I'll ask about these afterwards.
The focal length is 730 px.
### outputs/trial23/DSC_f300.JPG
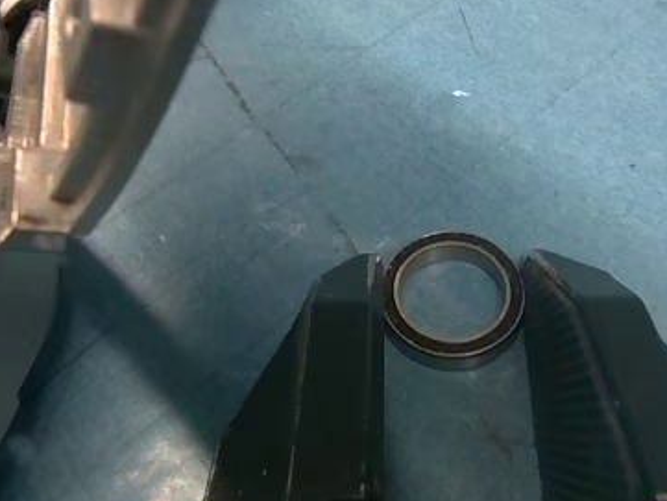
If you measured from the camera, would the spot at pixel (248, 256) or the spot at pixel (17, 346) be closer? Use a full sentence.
Between the spot at pixel (248, 256) and the spot at pixel (17, 346), the lens is nearest to the spot at pixel (17, 346).

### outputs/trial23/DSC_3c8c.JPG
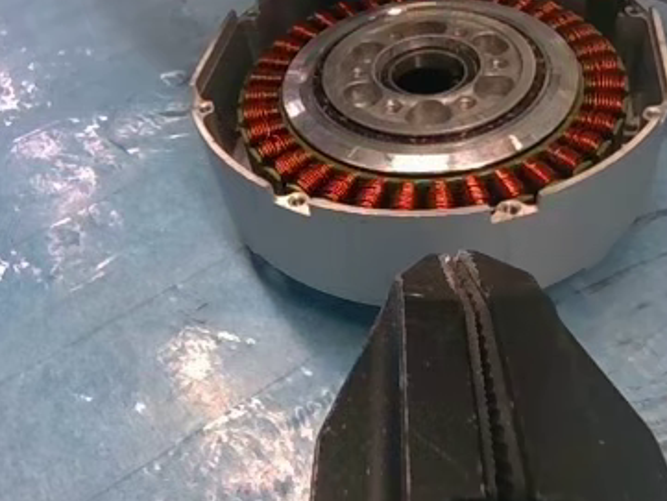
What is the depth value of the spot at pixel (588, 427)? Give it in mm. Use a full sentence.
The spot at pixel (588, 427) has a depth from the camera of 66 millimetres.

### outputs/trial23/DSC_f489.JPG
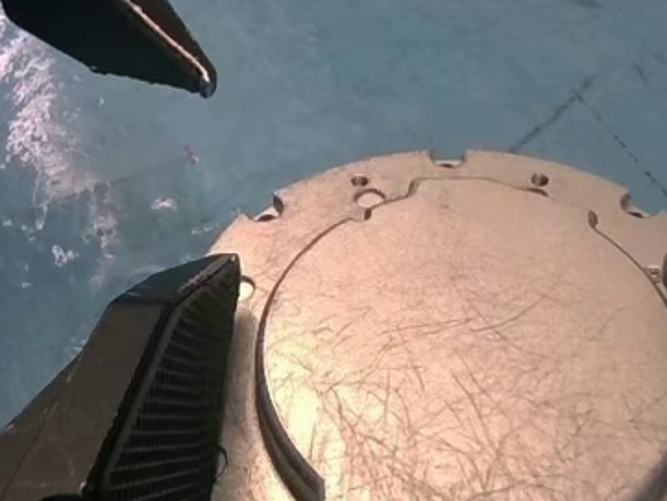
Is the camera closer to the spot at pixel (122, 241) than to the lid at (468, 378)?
Nope.

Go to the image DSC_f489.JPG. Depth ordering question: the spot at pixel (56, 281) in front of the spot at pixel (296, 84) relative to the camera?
Yep.

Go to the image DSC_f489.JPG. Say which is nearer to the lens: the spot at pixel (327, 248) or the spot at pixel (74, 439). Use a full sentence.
Of the spot at pixel (327, 248) and the spot at pixel (74, 439), the one in front from the camera's view is the spot at pixel (74, 439).

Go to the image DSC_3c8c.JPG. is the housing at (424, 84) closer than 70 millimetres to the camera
Nope.

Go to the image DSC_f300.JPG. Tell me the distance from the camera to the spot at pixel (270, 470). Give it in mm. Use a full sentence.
The spot at pixel (270, 470) appears at a camera distance of 66 millimetres.

